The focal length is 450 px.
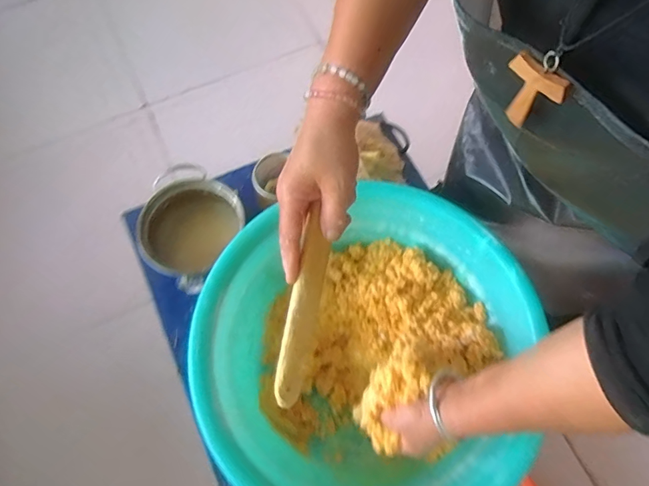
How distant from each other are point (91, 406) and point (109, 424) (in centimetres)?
6.0

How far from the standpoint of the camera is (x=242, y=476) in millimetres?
495

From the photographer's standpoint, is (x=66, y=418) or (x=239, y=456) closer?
(x=239, y=456)

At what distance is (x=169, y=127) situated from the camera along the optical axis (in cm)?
140.1

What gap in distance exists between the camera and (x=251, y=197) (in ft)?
2.598

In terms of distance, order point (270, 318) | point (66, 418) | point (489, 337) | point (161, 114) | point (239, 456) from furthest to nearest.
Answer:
1. point (161, 114)
2. point (66, 418)
3. point (270, 318)
4. point (489, 337)
5. point (239, 456)

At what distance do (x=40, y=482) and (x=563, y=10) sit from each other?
3.905 feet

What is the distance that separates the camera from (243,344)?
63.7 cm

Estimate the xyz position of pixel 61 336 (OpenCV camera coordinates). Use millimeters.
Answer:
(-679, 240, 1165)

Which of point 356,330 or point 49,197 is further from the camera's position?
point 49,197

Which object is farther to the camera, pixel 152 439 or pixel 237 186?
pixel 152 439

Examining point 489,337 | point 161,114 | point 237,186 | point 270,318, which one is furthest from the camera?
point 161,114

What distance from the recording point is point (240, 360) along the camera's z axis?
619 mm

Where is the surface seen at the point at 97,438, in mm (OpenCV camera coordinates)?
(-516, 445, 1030)

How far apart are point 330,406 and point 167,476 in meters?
0.626

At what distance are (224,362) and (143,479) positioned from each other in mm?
669

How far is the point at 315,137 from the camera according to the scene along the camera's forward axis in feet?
1.232

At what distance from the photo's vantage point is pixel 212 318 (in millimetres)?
561

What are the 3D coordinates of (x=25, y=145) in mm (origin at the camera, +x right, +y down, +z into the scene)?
(-1025, -335, 1548)

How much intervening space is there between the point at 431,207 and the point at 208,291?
0.314 meters

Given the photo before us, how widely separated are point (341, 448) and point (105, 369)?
2.277 feet

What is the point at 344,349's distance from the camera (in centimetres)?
67.7

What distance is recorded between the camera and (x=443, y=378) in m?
0.497
